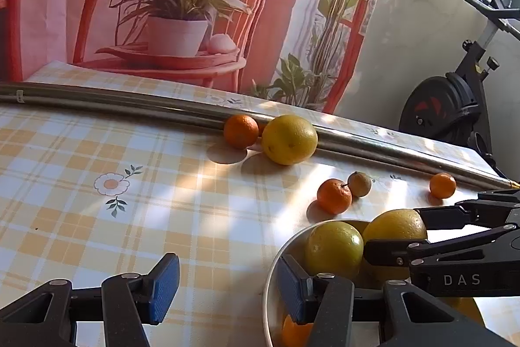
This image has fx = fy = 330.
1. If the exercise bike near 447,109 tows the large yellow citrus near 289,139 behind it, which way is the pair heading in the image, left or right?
Right
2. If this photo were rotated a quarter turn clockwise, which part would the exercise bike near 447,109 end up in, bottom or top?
Bottom
